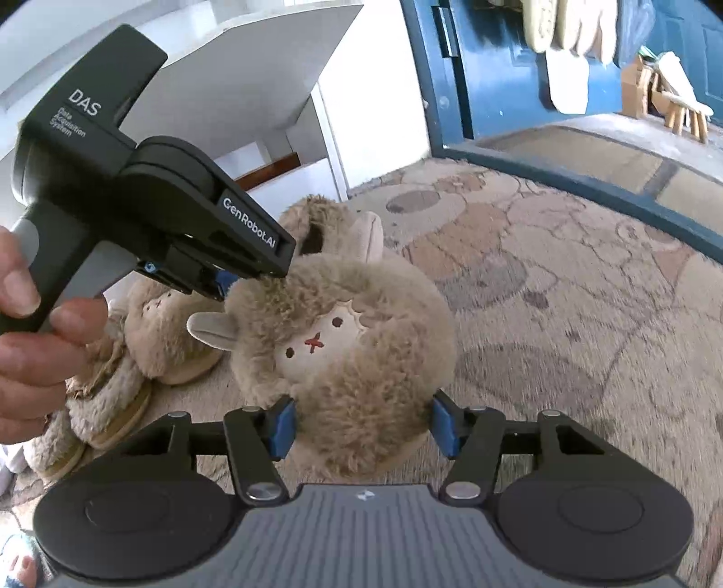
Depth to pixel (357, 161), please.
approximately 54.6 cm
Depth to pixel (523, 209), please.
approximately 40.0 cm
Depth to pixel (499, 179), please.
approximately 48.2 cm
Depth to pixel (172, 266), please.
approximately 16.7 cm
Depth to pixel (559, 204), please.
approximately 39.2 cm
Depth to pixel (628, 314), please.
approximately 23.5 cm
